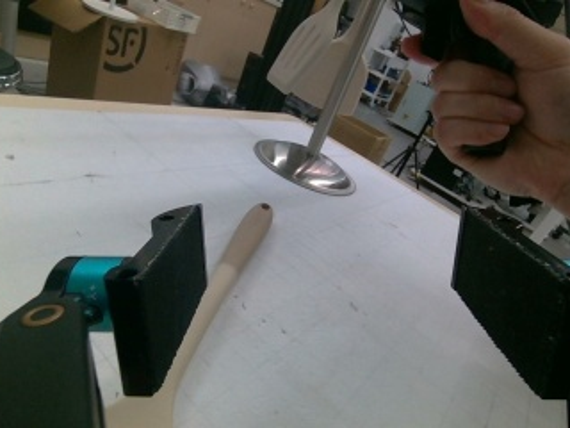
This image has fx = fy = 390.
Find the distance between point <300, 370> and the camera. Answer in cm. 22.5 centimetres
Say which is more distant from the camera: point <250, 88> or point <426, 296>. Point <250, 88>
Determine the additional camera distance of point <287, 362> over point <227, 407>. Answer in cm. 3.8 centimetres
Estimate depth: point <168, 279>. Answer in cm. 8.0 centimetres
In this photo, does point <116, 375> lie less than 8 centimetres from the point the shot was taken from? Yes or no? No
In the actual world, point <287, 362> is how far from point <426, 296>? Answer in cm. 18.2 centimetres
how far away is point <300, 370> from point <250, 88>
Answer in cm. 283.6 centimetres
